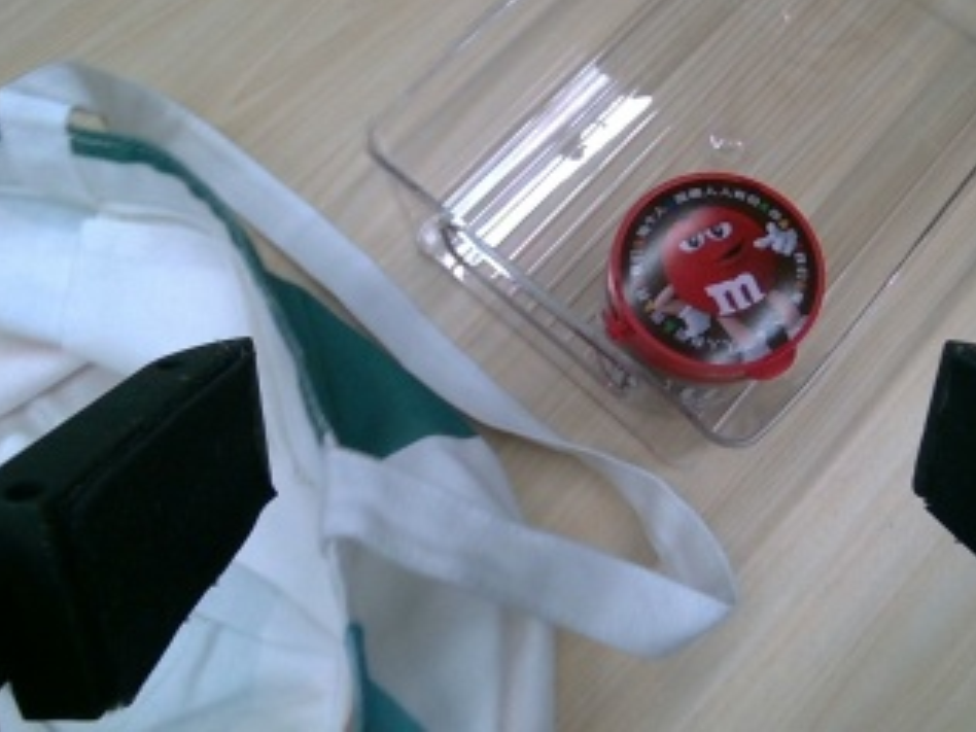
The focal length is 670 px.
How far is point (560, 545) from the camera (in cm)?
18.2
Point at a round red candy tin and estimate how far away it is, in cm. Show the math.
Location: (715, 267)
Opposite edges: (610, 277), (823, 277)
Apparent size = 823 - 610 = 213 px
Actual size ≈ 6.4 cm
Depth = focal length × actual size / apparent size = 670 × 6.4 / 213 = 20.1 cm
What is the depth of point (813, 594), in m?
0.255
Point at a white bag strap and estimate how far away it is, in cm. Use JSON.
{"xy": [535, 569], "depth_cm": 17.9}
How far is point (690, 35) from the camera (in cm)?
31.7
